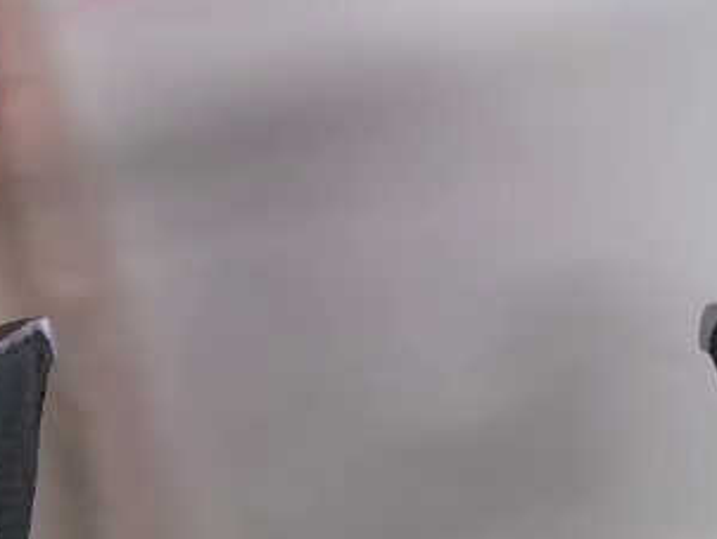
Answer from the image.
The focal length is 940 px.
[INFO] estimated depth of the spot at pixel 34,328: 9.5 centimeters.
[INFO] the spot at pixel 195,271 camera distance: 13.7 centimeters.
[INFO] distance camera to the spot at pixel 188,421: 12.8 centimeters.
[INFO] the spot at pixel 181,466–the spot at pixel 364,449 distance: 2.6 centimeters.
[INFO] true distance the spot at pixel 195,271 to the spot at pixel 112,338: 1.6 centimeters.
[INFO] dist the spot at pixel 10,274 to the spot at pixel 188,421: 3.3 centimeters.
